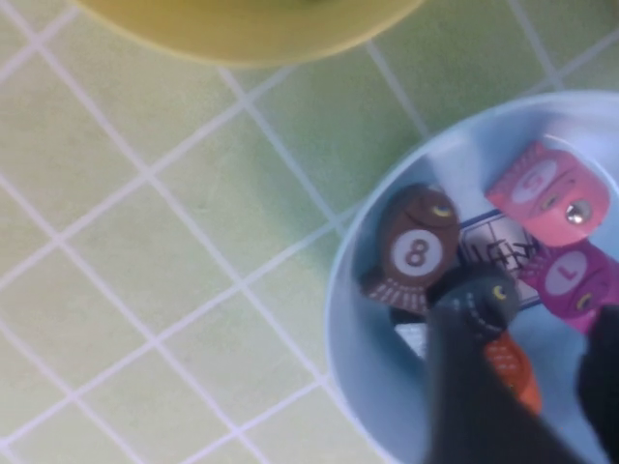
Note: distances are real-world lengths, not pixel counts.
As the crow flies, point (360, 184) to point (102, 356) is 11.5 centimetres.
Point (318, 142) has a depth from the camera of 18.9 centimetres.
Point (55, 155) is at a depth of 19.2 centimetres.
